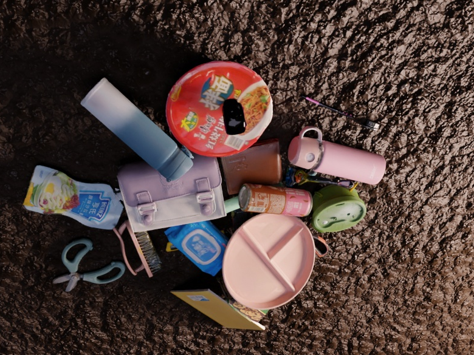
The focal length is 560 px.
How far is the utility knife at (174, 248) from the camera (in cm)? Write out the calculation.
Edges: (168, 238), (223, 235)
Actual span parallel to the image plane: about 12.7 cm
Span in the image = sqrt((223 - 168)^2 + (238 - 235)^2) = 55 px
Distance from the camera = focal length * actual span / span in the image = 560 * 12.7 / 55 = 129.3 cm
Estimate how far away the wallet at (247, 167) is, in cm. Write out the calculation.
Edges: (223, 174), (281, 160)
Actual span parallel to the image plane: about 12.2 cm
Span in the image = sqrt((281 - 223)^2 + (174 - 160)^2) = 60 px
Distance from the camera = focal length * actual span / span in the image = 560 * 12.2 / 60 = 113.9 cm
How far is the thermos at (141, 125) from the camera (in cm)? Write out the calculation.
Edges: (91, 89), (185, 173)
Actual span parallel to the image plane: about 22.9 cm
Span in the image = sqrt((185 - 91)^2 + (173 - 89)^2) = 126 px
Distance from the camera = focal length * actual span / span in the image = 560 * 22.9 / 126 = 101.8 cm
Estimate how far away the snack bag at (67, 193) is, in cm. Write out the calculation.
Edges: (29, 186), (121, 213)
Actual span parallel to the image plane: about 19.6 cm
Span in the image = sqrt((121 - 29)^2 + (213 - 186)^2) = 96 px
Distance from the camera = focal length * actual span / span in the image = 560 * 19.6 / 96 = 114.3 cm
